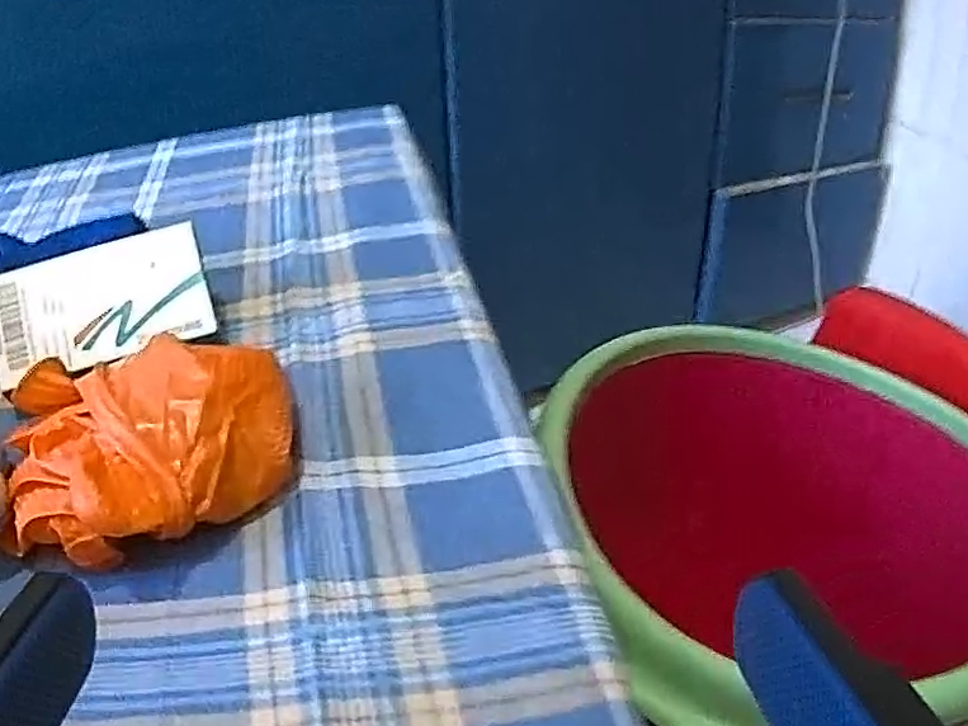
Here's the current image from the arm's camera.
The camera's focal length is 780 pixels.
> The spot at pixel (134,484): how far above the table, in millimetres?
About 28 millimetres
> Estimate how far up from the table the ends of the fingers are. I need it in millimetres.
About 69 millimetres
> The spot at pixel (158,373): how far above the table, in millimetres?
About 36 millimetres
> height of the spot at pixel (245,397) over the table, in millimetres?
About 28 millimetres
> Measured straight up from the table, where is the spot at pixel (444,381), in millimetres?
About 0 millimetres
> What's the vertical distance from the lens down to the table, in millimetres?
About 176 millimetres
